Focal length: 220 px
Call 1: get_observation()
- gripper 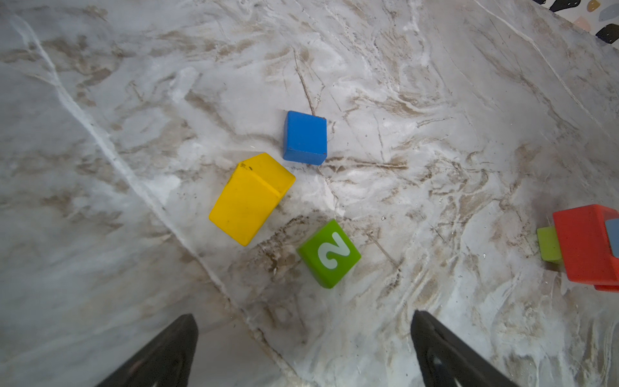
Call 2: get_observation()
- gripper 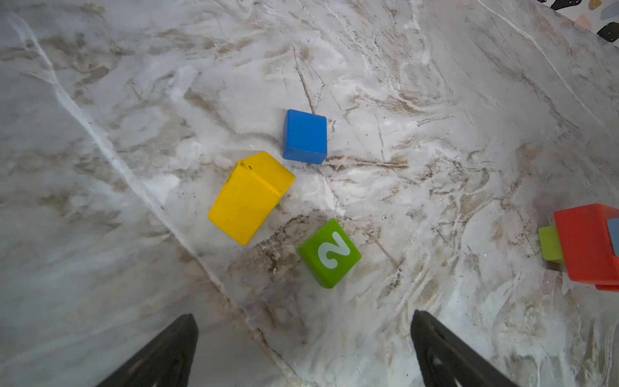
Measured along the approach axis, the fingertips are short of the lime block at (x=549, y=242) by 109 millimetres.
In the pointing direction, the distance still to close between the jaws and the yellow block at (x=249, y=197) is 52 millimetres.
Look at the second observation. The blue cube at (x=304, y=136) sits 112 millimetres from the gripper's fingertips.
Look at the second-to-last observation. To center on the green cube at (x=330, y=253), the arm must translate right.
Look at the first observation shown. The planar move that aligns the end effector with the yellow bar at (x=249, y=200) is 31 millimetres to the left and 33 millimetres up.
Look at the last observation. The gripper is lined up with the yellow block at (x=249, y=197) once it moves 30 millimetres to the left and 35 millimetres up.
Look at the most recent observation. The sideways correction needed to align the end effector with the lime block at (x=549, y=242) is 238 millimetres to the right.
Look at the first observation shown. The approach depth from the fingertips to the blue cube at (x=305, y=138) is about 96 millimetres.
